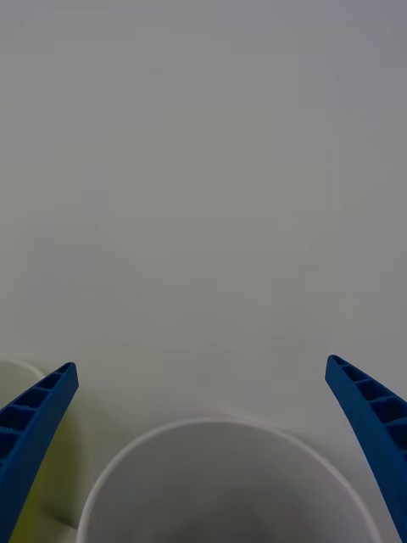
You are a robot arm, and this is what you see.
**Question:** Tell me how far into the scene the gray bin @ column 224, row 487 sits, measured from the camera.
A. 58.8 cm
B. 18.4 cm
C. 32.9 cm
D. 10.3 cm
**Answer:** C. 32.9 cm

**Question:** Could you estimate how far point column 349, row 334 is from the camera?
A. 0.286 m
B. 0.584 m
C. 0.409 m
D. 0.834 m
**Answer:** A. 0.286 m

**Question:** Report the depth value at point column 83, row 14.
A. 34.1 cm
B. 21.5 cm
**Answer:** A. 34.1 cm

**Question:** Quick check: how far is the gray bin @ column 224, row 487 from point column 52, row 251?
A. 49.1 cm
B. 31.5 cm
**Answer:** B. 31.5 cm

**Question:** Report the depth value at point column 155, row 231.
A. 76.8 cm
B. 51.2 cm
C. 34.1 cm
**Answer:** C. 34.1 cm

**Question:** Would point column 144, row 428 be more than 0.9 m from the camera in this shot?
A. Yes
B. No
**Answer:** B. No

